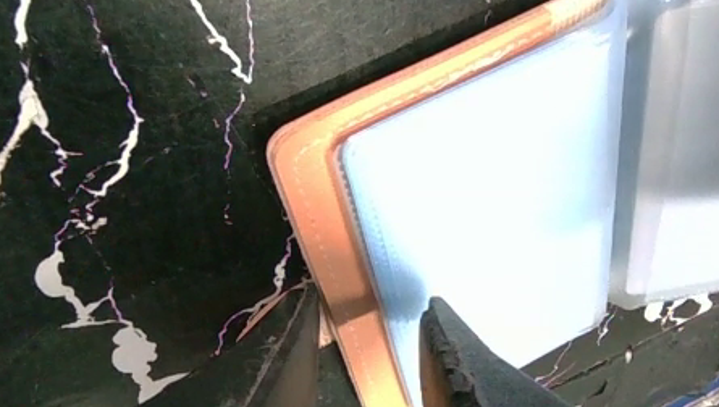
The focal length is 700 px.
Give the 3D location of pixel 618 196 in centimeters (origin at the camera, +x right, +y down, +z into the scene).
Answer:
(6.4, -0.2, 17.0)

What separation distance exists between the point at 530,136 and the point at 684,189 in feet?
0.16

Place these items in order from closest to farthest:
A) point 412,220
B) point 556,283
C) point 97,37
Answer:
point 97,37 < point 412,220 < point 556,283

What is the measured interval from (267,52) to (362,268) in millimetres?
52

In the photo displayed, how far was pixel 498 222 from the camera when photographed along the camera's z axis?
0.16m

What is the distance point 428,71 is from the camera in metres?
0.13

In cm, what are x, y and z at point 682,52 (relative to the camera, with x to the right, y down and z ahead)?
(6.8, -3.2, 14.5)

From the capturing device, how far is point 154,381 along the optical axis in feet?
0.48

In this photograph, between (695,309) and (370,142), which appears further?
(695,309)

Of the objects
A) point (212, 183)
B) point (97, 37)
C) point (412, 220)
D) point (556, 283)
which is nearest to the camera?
point (97, 37)

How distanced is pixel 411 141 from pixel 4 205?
0.07m

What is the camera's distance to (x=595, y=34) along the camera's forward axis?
0.14 metres

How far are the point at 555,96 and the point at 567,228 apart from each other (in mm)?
40

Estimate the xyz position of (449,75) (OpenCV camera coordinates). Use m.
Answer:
(0.017, -0.024, 0.129)

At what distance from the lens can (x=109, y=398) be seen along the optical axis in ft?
0.47

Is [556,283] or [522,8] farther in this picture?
[556,283]

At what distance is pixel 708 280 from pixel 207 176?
14.1cm

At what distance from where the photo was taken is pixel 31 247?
4.49 inches

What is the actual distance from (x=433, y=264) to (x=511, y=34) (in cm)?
5.2

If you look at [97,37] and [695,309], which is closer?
[97,37]

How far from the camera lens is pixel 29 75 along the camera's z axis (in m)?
0.10

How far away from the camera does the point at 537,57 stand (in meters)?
0.14

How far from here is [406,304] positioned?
0.16 m
